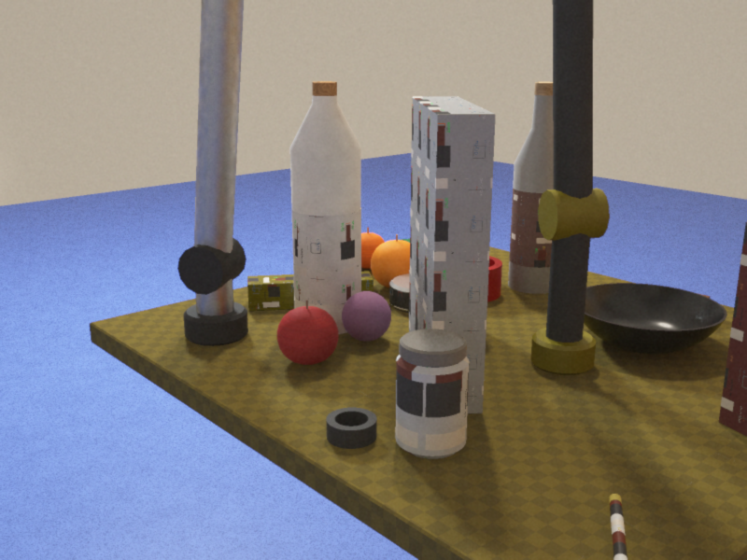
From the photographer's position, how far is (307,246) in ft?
3.332

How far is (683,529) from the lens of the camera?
25.08 inches

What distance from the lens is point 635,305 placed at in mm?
1084

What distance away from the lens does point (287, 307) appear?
1.136 meters

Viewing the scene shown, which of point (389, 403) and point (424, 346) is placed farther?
point (389, 403)

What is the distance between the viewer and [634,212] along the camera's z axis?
482.9 centimetres

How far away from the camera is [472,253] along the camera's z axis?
0.779 metres

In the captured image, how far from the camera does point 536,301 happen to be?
1.171m

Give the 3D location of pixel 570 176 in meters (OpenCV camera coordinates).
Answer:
(0.210, -0.110, 0.876)

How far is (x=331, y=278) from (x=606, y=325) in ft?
1.101

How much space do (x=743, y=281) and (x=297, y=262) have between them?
519 millimetres

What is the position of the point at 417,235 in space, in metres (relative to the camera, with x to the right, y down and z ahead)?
(0.049, -0.049, 0.903)

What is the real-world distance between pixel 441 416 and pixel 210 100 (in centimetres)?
45.4

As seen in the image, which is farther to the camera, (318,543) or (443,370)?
(318,543)

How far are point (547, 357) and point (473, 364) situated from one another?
145 mm

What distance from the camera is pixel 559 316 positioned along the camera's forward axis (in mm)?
916

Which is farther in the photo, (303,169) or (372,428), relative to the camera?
(303,169)

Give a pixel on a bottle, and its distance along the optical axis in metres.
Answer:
(326,206), 0.995 metres
